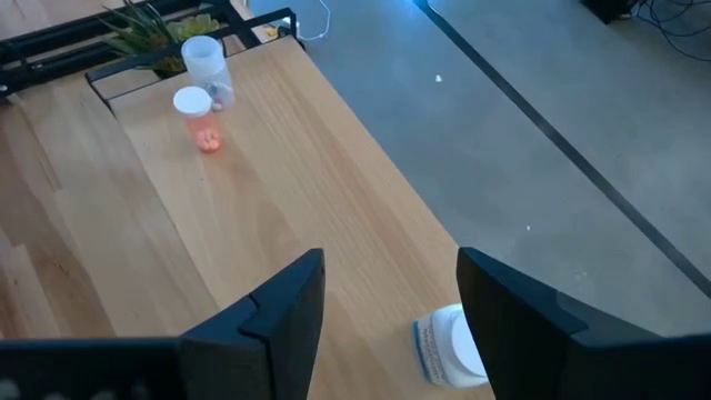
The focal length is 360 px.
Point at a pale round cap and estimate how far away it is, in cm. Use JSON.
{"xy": [191, 99], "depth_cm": 27.5}
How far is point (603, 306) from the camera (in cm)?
142.9
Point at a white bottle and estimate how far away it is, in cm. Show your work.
Pixel: (201, 50)
Opposite edges: (196, 35), (221, 109)
Size in the image = sqrt((221 - 196)^2 + (109 - 35)^2) = 78 px
True size: about 7.0 cm
Distance from the camera = focal length * true size / size in the image = 360 * 7.0 / 78 = 32.3 cm
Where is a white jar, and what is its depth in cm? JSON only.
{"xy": [446, 346], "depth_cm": 21.7}
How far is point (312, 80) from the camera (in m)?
0.384
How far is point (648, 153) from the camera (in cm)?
180.7
